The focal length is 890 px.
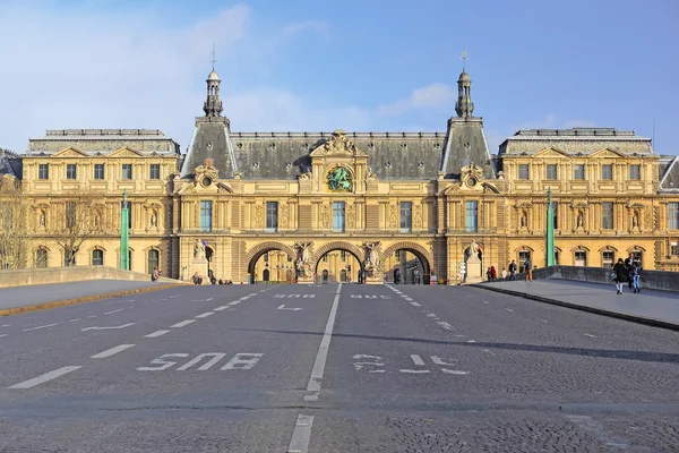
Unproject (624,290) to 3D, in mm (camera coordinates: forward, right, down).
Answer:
(40844, 13103, 2944)

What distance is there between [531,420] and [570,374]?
3.95 metres

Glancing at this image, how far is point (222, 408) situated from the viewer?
32.4ft

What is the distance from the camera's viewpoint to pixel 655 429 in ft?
28.6

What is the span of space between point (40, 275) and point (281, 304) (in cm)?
1796

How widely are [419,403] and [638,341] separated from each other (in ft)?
31.7

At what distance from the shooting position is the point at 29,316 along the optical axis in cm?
2545

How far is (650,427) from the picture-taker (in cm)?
881

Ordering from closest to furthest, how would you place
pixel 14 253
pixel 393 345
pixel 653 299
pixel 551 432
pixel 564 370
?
pixel 551 432 → pixel 564 370 → pixel 393 345 → pixel 653 299 → pixel 14 253

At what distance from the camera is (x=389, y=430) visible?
8664 mm

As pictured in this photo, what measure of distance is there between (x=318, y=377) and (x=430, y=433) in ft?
13.0

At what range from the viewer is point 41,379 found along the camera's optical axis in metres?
12.0

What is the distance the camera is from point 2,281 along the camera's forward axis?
131ft

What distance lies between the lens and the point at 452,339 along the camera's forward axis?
18.5 m

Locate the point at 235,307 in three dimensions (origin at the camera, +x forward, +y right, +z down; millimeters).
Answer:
(30203, -3525, 2755)

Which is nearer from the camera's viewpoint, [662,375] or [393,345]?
[662,375]

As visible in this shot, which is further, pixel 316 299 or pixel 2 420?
pixel 316 299

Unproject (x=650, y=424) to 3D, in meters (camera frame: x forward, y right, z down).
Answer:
(8.99, 3.15, 2.00)

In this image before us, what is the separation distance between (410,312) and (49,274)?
25.5 meters

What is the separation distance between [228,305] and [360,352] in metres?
16.6

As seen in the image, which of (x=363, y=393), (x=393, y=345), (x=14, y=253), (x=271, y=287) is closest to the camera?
(x=363, y=393)

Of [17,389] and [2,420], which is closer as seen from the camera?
[2,420]

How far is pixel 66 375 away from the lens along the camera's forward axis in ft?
40.8
